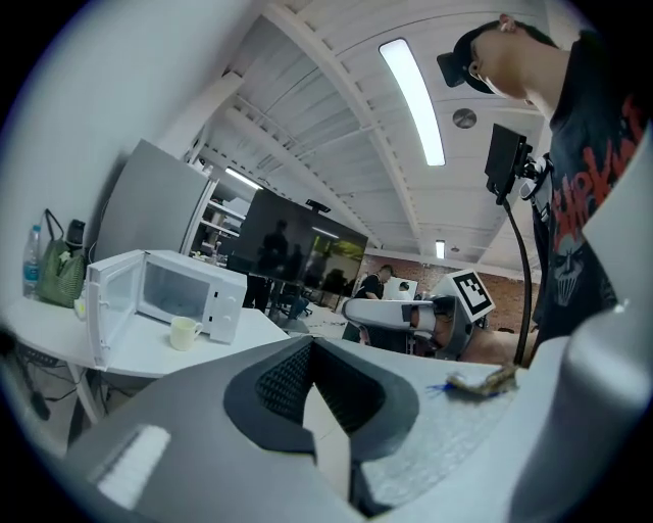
### please estimate depth for the surface at (x=382, y=218)
~11.9 ft

### Who's closer to the camera, the surface at (x=365, y=153) or the surface at (x=340, y=394)?
The surface at (x=340, y=394)

### What's the camera's distance to the surface at (x=398, y=133)?
~4.6 ft

